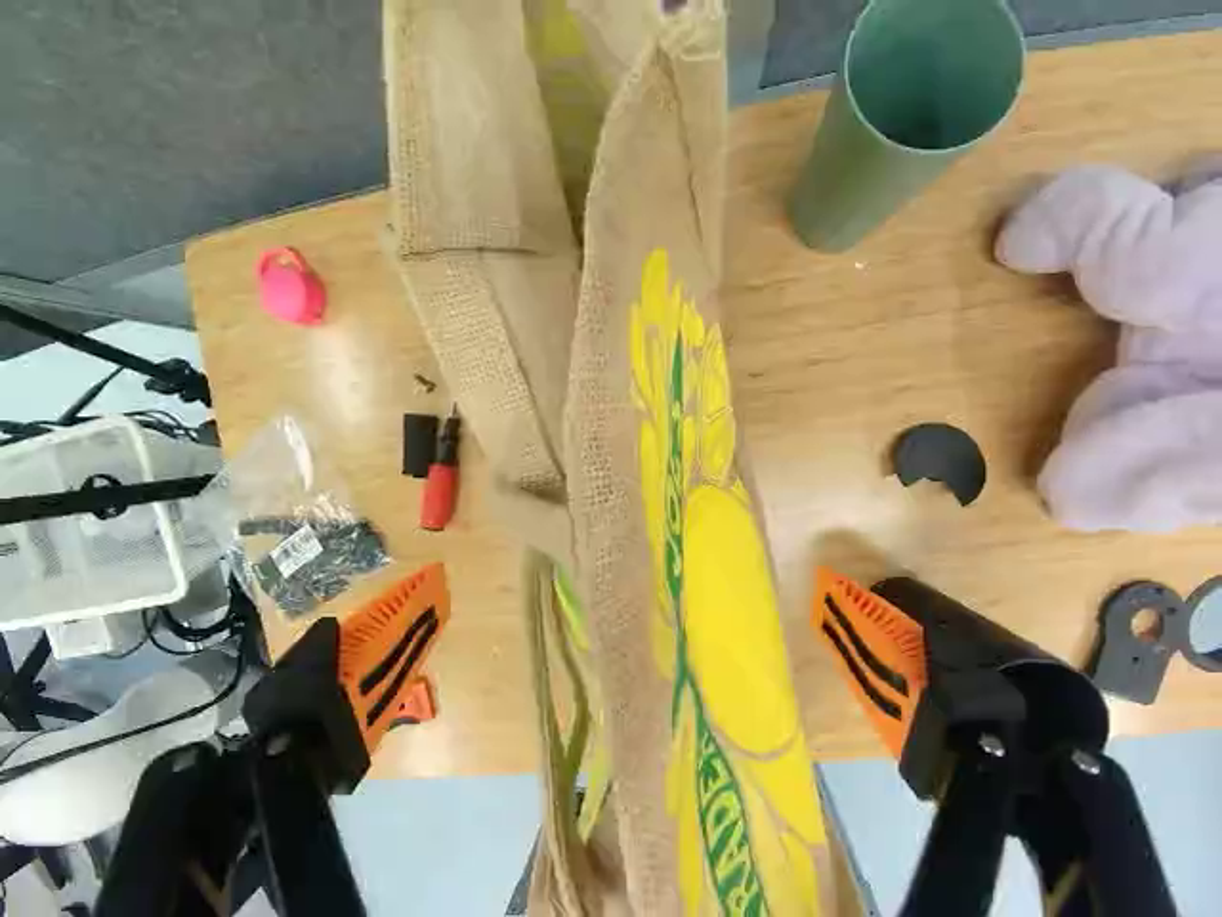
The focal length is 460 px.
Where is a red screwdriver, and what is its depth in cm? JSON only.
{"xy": [440, 476], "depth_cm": 43.4}
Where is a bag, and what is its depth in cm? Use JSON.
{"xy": [716, 629], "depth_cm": 25.2}
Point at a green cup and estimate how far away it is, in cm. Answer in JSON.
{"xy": [934, 86], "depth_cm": 26.0}
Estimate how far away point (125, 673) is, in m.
1.373
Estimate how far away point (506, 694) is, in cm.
47.8
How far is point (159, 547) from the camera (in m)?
0.618
